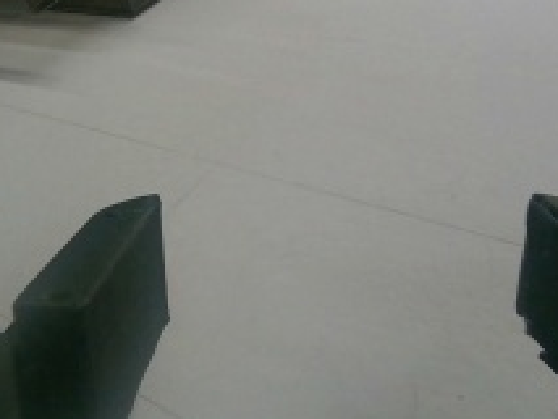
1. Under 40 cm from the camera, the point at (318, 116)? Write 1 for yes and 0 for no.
1
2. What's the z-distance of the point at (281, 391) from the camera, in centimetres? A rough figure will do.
15 cm, roughly.
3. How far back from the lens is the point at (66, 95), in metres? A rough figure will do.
Its depth is about 0.29 m.
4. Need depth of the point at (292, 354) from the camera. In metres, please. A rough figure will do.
Close to 0.16 m.
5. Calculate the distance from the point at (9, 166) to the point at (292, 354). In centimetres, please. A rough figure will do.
Close to 17 cm.
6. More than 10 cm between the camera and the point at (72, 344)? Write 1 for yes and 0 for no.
0
